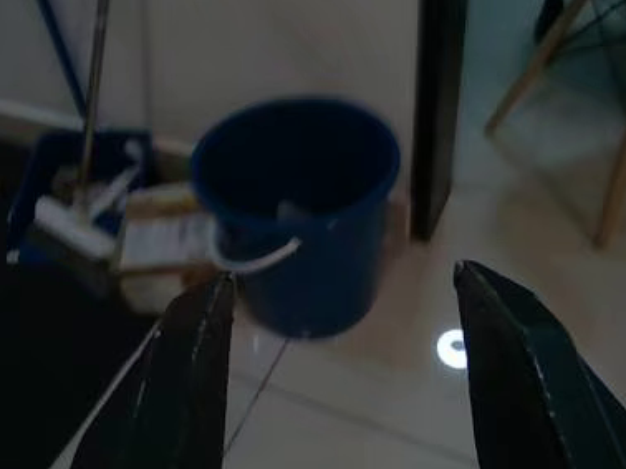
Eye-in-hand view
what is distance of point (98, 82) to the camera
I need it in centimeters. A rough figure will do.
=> ~102 centimeters
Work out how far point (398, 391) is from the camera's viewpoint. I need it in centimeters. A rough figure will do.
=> ~98 centimeters
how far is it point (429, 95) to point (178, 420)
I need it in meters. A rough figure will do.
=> ~0.94 meters
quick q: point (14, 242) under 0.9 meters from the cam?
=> no
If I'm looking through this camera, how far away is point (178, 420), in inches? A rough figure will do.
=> ~3 inches
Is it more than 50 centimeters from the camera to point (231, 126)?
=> yes
